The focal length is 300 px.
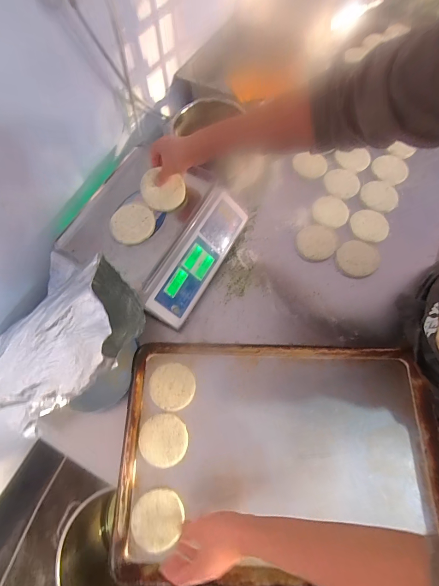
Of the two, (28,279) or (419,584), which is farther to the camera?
(28,279)

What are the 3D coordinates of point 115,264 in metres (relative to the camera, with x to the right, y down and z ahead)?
(-0.217, -0.060, 0.625)

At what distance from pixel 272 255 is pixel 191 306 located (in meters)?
0.246

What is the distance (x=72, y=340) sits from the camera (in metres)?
0.527

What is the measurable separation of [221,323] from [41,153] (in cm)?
53.4

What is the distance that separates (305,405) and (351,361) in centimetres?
13.8

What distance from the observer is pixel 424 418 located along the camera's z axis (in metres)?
0.595

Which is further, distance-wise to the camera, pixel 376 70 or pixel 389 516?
pixel 389 516

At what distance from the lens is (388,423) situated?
0.612m

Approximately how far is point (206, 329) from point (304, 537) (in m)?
0.399

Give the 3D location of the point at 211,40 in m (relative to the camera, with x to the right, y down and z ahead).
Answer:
(-0.023, -0.746, 0.883)

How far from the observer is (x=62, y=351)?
1.752ft

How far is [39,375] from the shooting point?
0.545m

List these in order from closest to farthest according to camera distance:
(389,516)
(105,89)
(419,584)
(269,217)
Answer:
(419,584) < (389,516) < (105,89) < (269,217)

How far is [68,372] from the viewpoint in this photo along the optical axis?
529 mm

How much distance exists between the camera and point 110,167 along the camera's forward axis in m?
0.759

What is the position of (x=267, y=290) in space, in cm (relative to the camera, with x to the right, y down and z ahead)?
(11.6, -0.5, 71.8)

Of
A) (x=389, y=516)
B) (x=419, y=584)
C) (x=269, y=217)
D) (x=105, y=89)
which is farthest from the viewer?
(x=269, y=217)

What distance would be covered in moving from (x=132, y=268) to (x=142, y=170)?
0.257 m

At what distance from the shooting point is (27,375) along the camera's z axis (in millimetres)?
551

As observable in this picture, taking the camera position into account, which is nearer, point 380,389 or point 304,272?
point 380,389

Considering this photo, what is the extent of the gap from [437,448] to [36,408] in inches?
29.97

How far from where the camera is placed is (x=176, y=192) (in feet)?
2.204
